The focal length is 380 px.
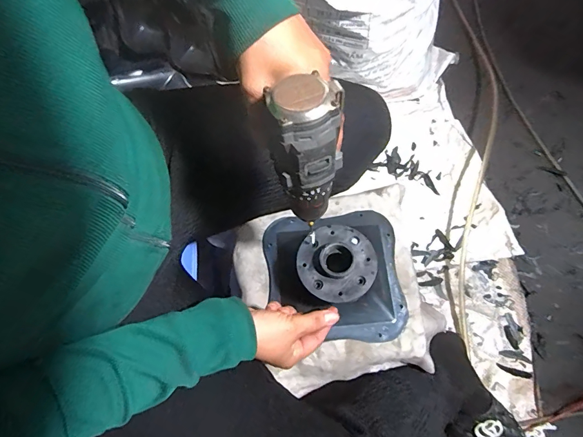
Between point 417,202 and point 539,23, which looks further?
point 539,23

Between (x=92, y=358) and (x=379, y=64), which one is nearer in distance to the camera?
(x=92, y=358)

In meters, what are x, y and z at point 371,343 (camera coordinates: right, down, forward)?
(0.105, 0.165, 0.497)

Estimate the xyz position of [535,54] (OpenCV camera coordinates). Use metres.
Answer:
(0.671, -0.451, 1.033)

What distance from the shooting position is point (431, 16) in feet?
2.65

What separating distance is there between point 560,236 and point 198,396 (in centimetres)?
83.5

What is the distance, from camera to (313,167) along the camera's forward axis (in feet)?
0.96

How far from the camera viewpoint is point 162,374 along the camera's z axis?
1.114 feet

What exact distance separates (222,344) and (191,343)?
29 millimetres

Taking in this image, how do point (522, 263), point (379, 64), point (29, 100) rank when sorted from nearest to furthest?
point (29, 100), point (379, 64), point (522, 263)

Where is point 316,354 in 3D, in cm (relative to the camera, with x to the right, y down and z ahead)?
(3.3, 17.9, 49.2)

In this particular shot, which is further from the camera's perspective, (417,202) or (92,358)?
(417,202)

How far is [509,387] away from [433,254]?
0.28 m

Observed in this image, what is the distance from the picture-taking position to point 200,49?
907 mm

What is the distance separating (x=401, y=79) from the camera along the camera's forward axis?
827 millimetres

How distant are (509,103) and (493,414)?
2.296ft

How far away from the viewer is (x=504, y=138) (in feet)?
2.93

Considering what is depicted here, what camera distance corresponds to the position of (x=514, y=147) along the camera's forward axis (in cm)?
88.4

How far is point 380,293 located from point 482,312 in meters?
0.37

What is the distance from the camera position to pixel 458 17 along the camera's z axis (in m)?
1.02

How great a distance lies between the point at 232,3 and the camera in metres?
0.28

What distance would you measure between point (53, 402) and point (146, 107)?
1.006 ft

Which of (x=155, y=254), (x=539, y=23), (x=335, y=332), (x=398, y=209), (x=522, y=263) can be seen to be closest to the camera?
(x=155, y=254)
